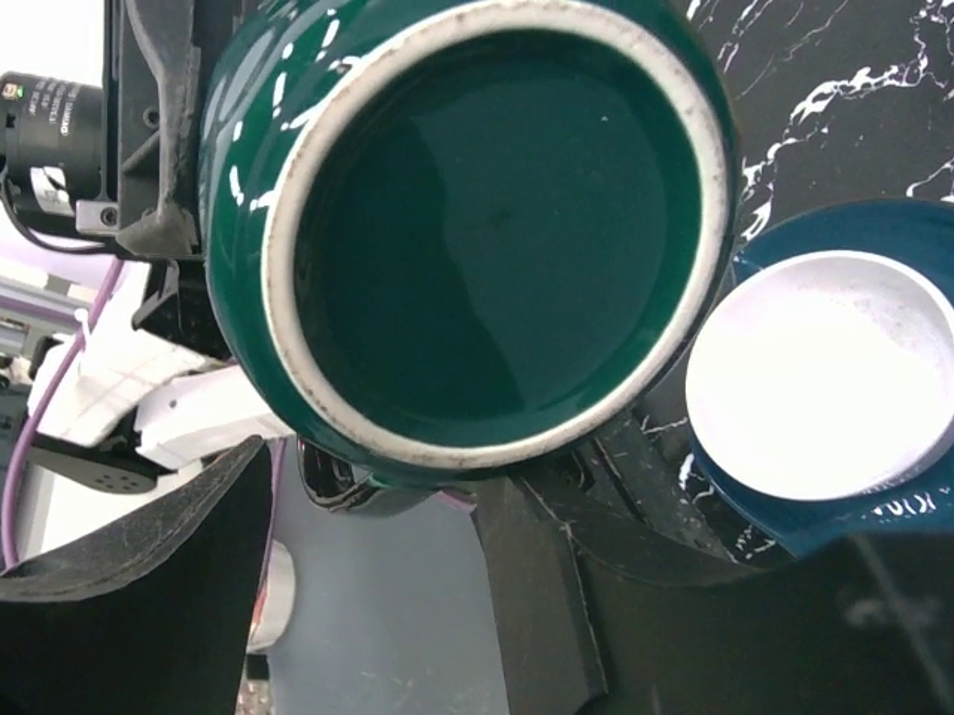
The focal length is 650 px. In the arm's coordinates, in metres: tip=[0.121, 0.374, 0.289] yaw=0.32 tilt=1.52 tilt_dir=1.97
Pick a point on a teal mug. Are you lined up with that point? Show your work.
Teal mug: pixel (467, 185)
Going straight down, the gripper lands at: (900, 602)
Gap right in the image ≈ 0.068 m, after correcting for the viewing angle (in raw pixels, the point is left of the landing spot)
Gap up in the image ≈ 0.003 m
Image right, in the arm's axes = (cos(yaw), sin(yaw)) = (cos(0.32), sin(0.32)) = (0.949, 0.315)
Image up, in the arm's axes = (-sin(yaw), cos(yaw)) = (-0.315, 0.949)
Move = gap right · image right + gap up · image up = 0.068 · (0.949, 0.315) + 0.003 · (-0.315, 0.949) = (0.064, 0.024) m
Target = tip + move = (0.121, 0.374) + (0.064, 0.024) = (0.185, 0.398) m
Length of the move = √(0.064² + 0.024²) = 0.068 m
Lined up (within 0.02 m)? 0.068 ≥ 0.02, so no
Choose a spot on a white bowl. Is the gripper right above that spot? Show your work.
White bowl: pixel (831, 373)
Going straight down, the gripper lands at: (900, 602)
Gap right in the image ≈ 0.032 m, after correcting for the viewing angle (in raw pixels, the point is left of the landing spot)
Gap up in the image ≈ 0.079 m
Image right, in the arm's axes = (cos(yaw), sin(yaw)) = (cos(0.32), sin(0.32)) = (0.949, 0.315)
Image up, in the arm's axes = (-sin(yaw), cos(yaw)) = (-0.315, 0.949)
Move = gap right · image right + gap up · image up = 0.032 · (0.949, 0.315) + 0.079 · (-0.315, 0.949) = (0.005, 0.085) m
Target = tip + move = (0.121, 0.374) + (0.005, 0.085) = (0.126, 0.459) m
Length of the move = √(0.005² + 0.085²) = 0.085 m
Lined up (within 0.02 m)? 0.085 ≥ 0.02, so no
